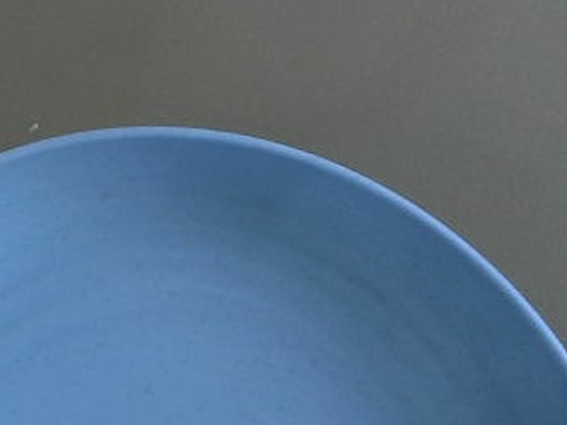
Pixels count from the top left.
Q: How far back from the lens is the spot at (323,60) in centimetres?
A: 23.6 centimetres
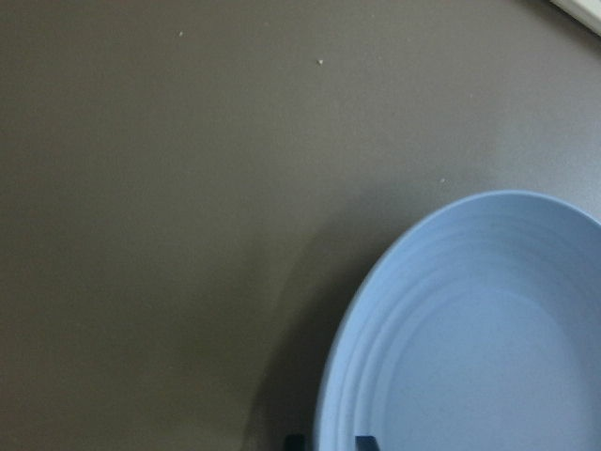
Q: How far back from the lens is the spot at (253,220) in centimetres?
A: 18.7 centimetres
